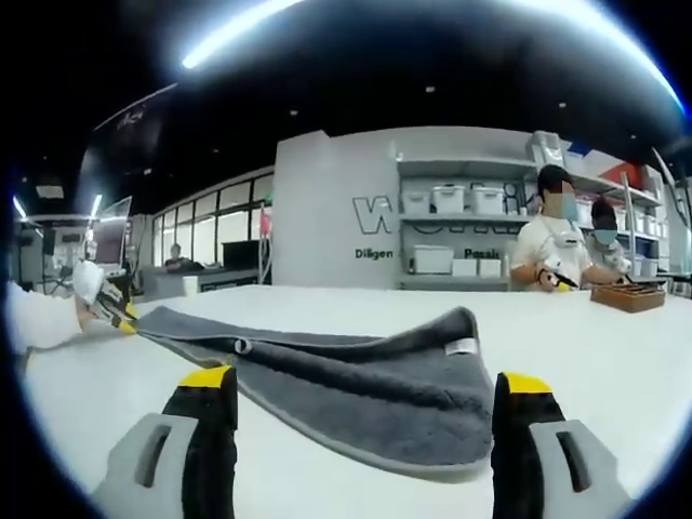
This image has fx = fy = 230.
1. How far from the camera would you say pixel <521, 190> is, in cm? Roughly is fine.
Approximately 214 cm.
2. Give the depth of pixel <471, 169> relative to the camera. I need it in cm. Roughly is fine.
202 cm, roughly.
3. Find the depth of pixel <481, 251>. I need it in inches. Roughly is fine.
I'd say 93 in.
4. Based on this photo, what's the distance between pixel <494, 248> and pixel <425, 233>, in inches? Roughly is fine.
Somewhere around 34 in.
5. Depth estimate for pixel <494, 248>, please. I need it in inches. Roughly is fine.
The camera is 92 in from pixel <494, 248>.
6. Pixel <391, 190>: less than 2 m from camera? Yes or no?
no
